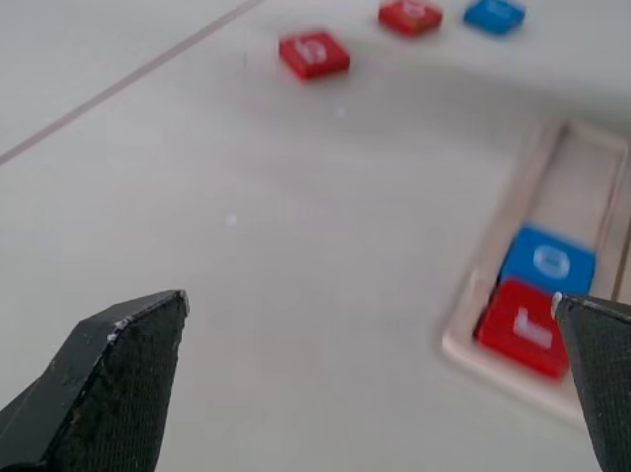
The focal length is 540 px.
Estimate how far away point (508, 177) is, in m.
0.250
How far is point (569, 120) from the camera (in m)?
0.283
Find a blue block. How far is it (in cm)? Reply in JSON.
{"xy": [494, 12], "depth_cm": 34.0}
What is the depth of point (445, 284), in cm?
20.6
